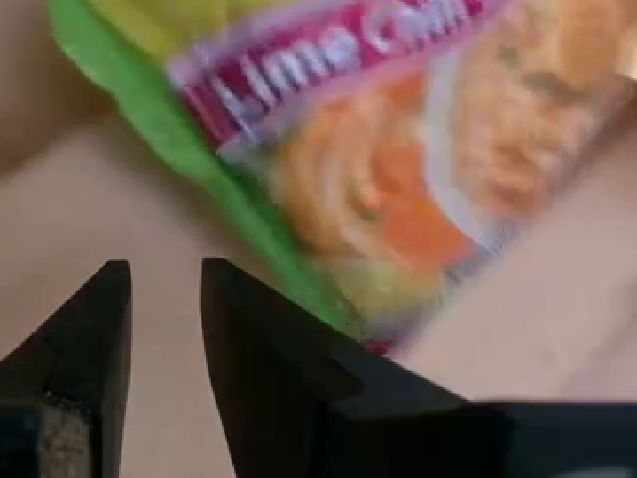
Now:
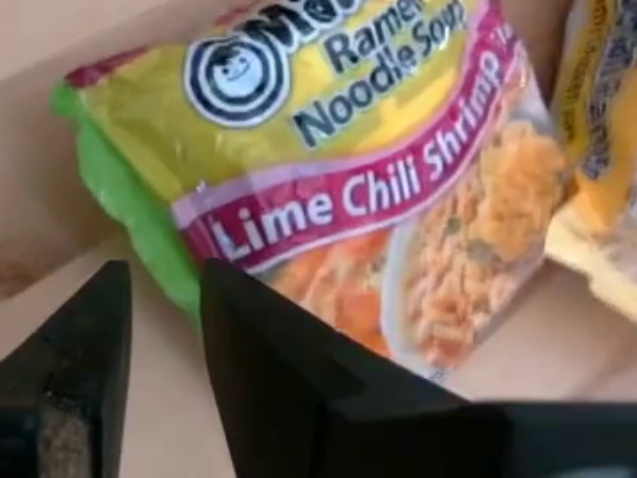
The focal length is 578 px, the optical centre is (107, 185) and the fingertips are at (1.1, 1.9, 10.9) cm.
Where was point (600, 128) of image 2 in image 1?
out of view
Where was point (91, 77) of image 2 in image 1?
out of view
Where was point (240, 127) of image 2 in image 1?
out of view
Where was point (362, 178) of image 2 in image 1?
[389, 6]
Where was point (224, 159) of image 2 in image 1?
[219, 3]
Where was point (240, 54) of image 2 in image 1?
out of view
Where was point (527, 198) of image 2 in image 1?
[602, 14]
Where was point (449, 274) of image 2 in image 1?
[507, 111]
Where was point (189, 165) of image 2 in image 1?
[179, 16]
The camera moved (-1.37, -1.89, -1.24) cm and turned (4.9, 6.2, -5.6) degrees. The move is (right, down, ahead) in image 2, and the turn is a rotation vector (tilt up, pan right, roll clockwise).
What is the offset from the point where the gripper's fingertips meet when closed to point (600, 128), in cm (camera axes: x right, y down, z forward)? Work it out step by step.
In image 1: out of view, so can't triangulate
Depth by eye ~ 16.6 cm
Right of the camera ~ 14.4 cm
Down from the camera ~ -1.6 cm
From the fingertips = (right, down, depth) - fingertips = (14.4, -1.6, 16.6) - (1.1, 1.9, 10.9) = (13.3, -3.5, 5.7) cm
Between the fingers? no
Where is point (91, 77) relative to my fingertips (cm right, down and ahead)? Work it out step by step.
In image 1: out of view, so can't triangulate
Depth by eye ~ 12.8 cm
Right of the camera = (x - centre x) * depth / focal length = (91 - 107) * 12.8 / 578 = -0.4 cm
Down from the camera = (y - centre y) * depth / focal length = (77 - 185) * 12.8 / 578 = -2.4 cm
From the fingertips = (right, down, depth) - fingertips = (-0.4, -2.4, 12.8) - (1.1, 1.9, 10.9) = (-1.5, -4.3, 1.9) cm
Between the fingers? no
